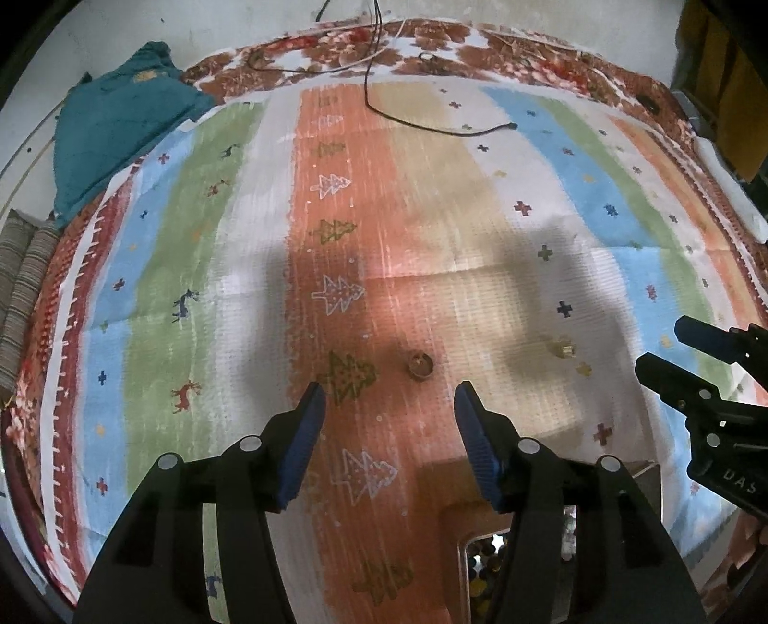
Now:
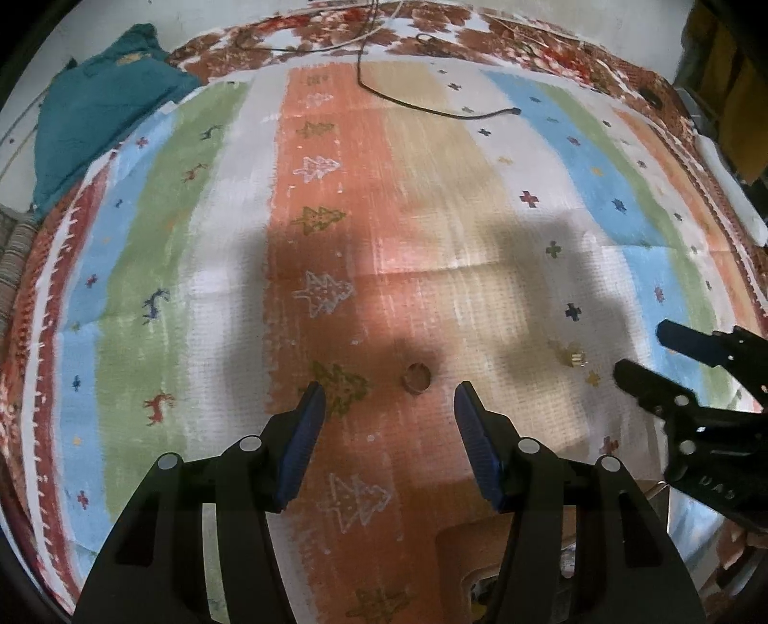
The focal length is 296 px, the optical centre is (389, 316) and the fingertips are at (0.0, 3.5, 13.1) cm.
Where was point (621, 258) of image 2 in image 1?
[611, 259]
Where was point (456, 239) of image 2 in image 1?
[455, 246]
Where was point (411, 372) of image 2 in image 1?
[415, 361]
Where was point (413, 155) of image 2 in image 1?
[416, 172]
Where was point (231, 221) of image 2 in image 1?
[255, 231]
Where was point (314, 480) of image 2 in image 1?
[328, 454]
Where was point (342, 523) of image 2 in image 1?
[352, 496]
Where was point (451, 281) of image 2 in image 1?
[451, 283]
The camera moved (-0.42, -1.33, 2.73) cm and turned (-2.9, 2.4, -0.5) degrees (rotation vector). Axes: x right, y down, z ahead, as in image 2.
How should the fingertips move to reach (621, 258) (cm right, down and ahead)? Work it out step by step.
Same point in image 1: (611, 259)
Lens distortion: too large to triangulate
Depth by eye ≈ 21.7 cm
Right of the camera ≈ 22.6 cm
Down from the camera ≈ -5.6 cm
From the fingertips = (right, down, depth) - fingertips = (22.6, -5.6, 21.7) - (0.0, 3.5, 13.1) = (22.6, -9.1, 8.6) cm
Between the fingers? no
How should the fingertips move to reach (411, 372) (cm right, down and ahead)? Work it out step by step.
Same point in image 1: (415, 361)
Lens distortion: small
With the camera's turn undone = (415, 361) rotated by (2.9, -2.4, 0.5) degrees = (402, 346)
Shift in y = 346 - 372 = -26 px
Pixels from centre = 346 - 316 = 30 px
Depth = (focal length · move down - pixels from centre · move ahead) / shift = (296 · (-1.33) - 30 · 2.73) / (-26) = (-393.68 - 81.9) / (-26) = -475.58 / (-26) = 18.3 cm
Right of the camera = (x - centre x) · depth / focal length = (411 - 389) · 18.3 / 296 = 1.4 cm
Down from the camera = (y - centre y) · depth / focal length = (372 - 316) · 18.3 / 296 = 3.5 cm
From the fingertips = (right, down, depth) - fingertips = (1.4, 3.5, 18.3) - (0.0, 3.5, 13.1) = (1.4, 0.0, 5.2) cm
Between the fingers? no
